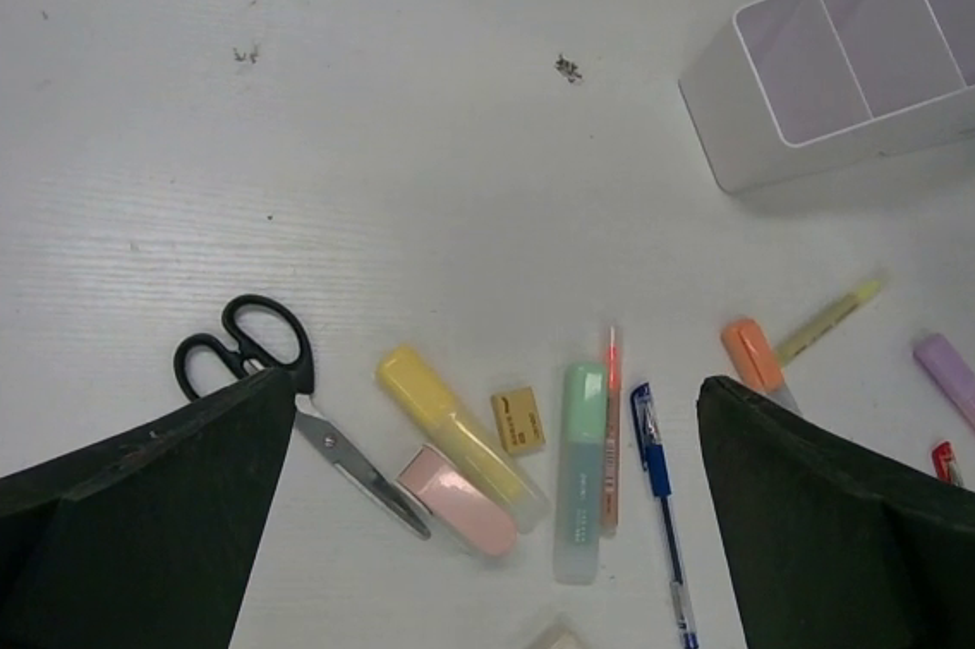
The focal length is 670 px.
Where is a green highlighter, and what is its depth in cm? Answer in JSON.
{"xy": [586, 376], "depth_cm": 37.7}
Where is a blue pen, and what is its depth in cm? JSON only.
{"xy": [644, 414], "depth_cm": 39.2}
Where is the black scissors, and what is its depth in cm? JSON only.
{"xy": [246, 357], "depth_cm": 33.9}
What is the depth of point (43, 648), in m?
0.073
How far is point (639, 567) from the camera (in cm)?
37.5
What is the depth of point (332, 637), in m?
0.324
